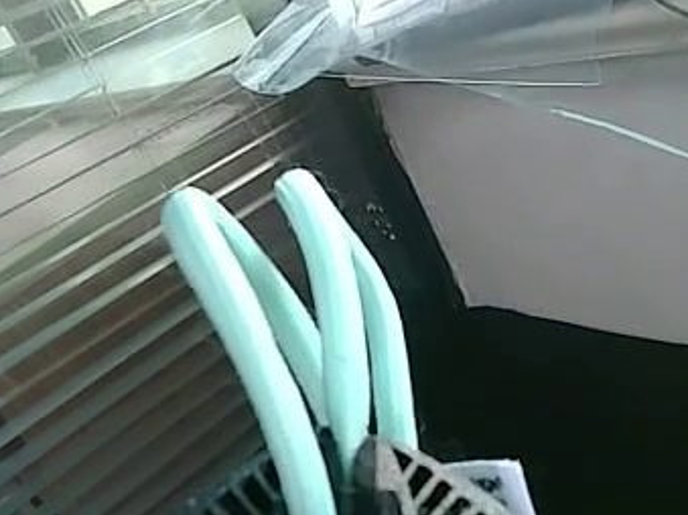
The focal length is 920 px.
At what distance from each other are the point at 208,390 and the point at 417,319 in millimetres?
194

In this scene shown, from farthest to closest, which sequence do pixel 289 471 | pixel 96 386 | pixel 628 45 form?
1. pixel 96 386
2. pixel 628 45
3. pixel 289 471

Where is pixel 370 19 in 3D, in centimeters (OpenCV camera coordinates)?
(1.6, -14.4, 56.5)

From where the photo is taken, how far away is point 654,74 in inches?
19.82

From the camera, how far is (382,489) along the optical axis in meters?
0.115

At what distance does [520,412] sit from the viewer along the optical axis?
2.278ft

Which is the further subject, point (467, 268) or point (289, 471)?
point (467, 268)

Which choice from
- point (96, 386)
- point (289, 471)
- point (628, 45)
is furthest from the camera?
point (96, 386)

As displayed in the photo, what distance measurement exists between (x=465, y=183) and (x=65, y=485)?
362mm

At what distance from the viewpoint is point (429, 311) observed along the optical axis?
800 mm

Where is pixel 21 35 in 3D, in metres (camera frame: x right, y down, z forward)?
(-0.205, -0.141, 0.606)

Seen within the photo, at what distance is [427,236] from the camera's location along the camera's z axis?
0.782 metres

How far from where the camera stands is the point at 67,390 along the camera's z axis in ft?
2.115

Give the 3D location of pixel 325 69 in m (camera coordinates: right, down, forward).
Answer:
(-0.011, -0.115, 0.571)

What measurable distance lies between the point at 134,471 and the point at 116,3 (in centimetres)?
33.2

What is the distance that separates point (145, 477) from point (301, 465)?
1.981 ft

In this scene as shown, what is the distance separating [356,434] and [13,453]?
55.9 centimetres

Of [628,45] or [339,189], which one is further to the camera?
[339,189]

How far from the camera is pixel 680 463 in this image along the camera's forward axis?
585mm

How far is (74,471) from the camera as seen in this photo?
0.652 meters

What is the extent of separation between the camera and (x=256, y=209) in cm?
70.7

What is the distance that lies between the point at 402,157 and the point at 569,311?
17.8 centimetres

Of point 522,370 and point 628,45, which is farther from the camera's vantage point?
point 522,370
